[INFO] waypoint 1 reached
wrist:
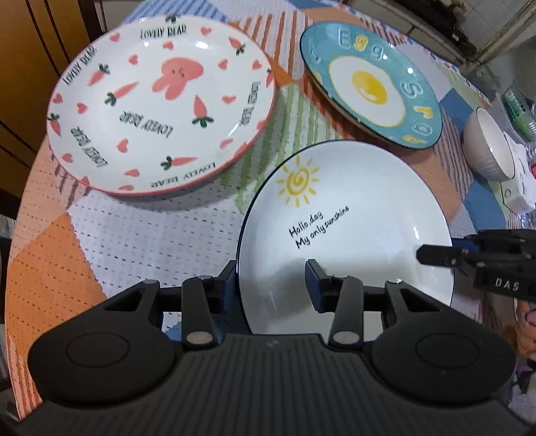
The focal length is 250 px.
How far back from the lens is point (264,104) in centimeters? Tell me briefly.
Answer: Roughly 18.4 cm from the viewpoint.
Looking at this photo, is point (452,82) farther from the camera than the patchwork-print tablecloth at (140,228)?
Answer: yes
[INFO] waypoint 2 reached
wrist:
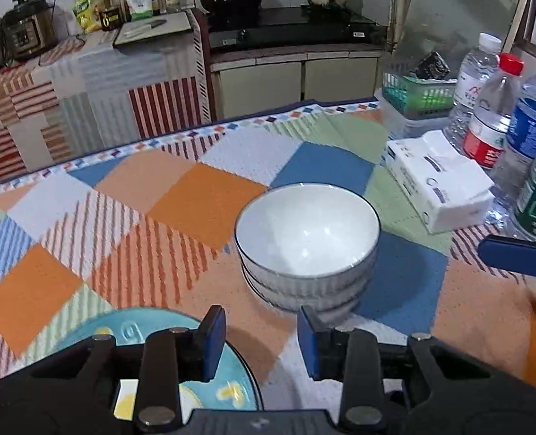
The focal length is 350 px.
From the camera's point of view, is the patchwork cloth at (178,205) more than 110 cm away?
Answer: no
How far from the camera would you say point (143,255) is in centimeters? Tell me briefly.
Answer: About 39.7 cm from the camera.
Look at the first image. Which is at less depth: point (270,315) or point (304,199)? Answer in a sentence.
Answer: Point (270,315) is closer to the camera.
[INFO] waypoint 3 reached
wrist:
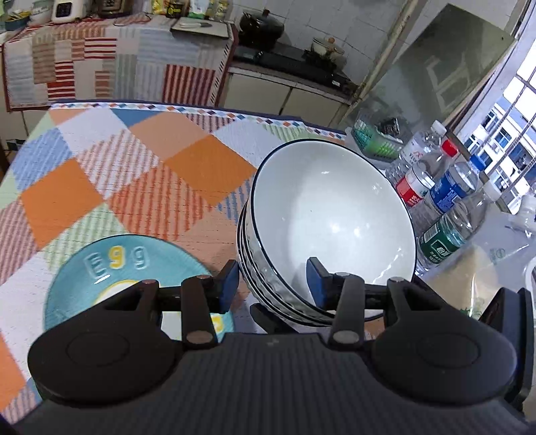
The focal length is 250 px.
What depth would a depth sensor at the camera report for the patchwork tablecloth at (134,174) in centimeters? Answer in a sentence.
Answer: It's roughly 35.0 cm from the lens.
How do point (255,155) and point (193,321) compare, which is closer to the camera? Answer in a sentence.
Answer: Point (193,321) is closest.
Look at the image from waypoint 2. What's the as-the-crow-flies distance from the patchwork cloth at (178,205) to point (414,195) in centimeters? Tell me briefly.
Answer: Around 30.4 cm, point to point.
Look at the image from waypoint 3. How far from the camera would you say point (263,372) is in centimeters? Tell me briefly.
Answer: Around 4.9 cm.
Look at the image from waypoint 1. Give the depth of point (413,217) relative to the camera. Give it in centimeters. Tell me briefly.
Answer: Depth: 19.3 cm.
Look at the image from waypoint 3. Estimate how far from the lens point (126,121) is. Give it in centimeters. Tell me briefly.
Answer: 41.5 cm or so.
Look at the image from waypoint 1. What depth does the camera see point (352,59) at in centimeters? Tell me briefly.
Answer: Around 26.9 cm.
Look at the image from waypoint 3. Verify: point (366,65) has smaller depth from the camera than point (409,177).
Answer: no
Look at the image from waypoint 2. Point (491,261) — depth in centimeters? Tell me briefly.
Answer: 16.1 cm from the camera.
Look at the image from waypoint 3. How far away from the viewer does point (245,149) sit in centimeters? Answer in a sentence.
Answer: The depth is 47.0 cm.
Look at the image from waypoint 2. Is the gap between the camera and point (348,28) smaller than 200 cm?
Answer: yes
